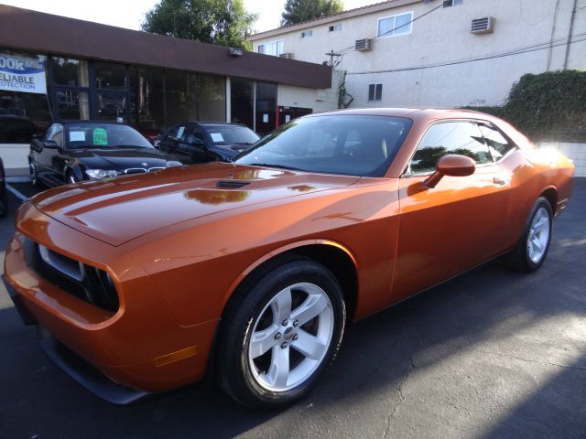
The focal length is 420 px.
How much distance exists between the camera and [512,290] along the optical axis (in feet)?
12.3

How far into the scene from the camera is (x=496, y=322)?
3.14 m

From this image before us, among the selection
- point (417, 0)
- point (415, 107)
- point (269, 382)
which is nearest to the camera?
point (269, 382)

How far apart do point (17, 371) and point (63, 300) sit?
3.17 feet

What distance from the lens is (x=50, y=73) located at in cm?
1166

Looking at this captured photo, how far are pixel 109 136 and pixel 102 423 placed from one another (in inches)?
246

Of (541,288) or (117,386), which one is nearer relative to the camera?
(117,386)

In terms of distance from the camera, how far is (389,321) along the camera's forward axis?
311 centimetres

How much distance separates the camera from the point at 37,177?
810 centimetres

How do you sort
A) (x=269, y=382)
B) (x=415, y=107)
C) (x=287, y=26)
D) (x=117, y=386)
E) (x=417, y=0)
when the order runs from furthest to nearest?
1. (x=287, y=26)
2. (x=417, y=0)
3. (x=415, y=107)
4. (x=269, y=382)
5. (x=117, y=386)

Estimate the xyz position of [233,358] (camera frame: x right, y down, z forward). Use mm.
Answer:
(-263, 608, 1818)

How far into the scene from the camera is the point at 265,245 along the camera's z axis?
73.3 inches

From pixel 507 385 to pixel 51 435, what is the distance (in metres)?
2.38

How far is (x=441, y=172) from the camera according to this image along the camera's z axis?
8.49 feet

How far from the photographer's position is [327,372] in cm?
238

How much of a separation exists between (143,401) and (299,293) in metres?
0.87

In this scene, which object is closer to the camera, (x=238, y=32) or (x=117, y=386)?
(x=117, y=386)

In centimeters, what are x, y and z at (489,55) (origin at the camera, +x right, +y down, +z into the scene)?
(790, -661, 1669)

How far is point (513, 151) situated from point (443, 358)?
2.15m

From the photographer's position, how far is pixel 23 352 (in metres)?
2.59

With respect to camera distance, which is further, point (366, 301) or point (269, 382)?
point (366, 301)

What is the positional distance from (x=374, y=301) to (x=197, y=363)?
114 cm

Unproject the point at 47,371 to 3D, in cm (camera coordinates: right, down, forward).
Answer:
(-143, 89, 242)
